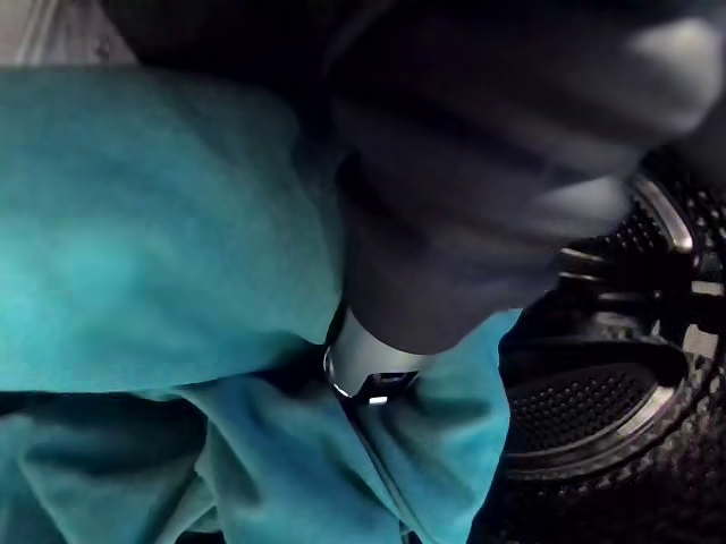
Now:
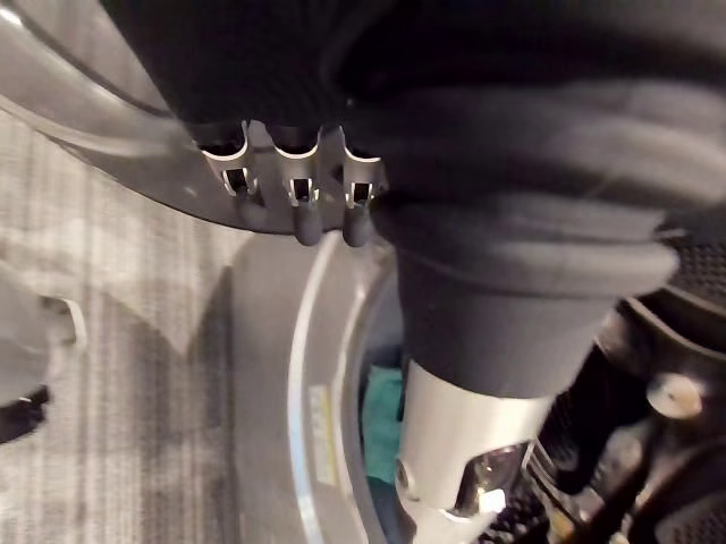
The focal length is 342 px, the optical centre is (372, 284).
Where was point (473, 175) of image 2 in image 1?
on the gripper
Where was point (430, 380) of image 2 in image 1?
on the gripper
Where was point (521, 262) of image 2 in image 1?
moved
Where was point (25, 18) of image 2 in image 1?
out of view
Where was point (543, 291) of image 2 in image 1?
moved
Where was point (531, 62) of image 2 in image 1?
on the gripper
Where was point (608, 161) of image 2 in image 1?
moved
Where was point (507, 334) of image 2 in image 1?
on the gripper
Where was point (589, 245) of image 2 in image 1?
moved
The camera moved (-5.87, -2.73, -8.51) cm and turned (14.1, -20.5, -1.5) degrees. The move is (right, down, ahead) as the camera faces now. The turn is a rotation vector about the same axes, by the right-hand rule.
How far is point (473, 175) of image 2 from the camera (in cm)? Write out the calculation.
Same point in image 1: it moves with the camera, so can't triangulate
Depth ≈ 6.2 cm
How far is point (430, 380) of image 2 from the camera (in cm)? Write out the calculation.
Same point in image 1: it moves with the camera, so can't triangulate
Depth ≈ 10.7 cm
